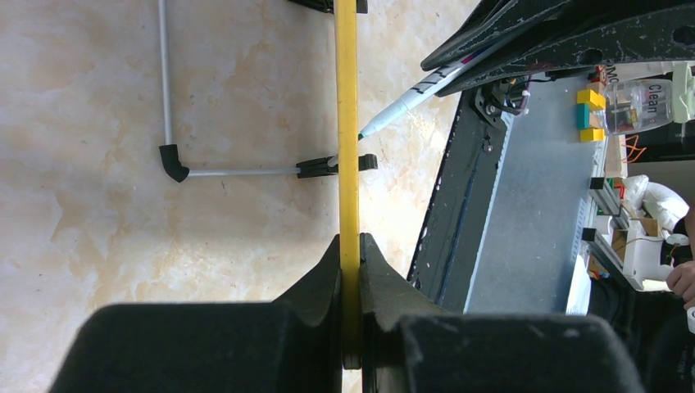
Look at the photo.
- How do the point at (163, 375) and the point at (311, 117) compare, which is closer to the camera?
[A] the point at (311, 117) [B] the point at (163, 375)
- B
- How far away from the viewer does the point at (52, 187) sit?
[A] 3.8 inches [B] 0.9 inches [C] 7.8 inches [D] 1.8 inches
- C
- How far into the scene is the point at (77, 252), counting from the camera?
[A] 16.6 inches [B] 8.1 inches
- B
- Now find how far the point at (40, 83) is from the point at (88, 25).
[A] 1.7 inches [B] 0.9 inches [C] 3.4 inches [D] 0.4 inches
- A
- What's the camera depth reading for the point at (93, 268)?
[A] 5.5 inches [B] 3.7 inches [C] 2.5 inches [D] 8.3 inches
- D
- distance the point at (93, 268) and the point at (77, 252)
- 0.5 inches
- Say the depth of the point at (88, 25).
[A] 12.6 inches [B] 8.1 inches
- B
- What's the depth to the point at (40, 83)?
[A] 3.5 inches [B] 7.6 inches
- B
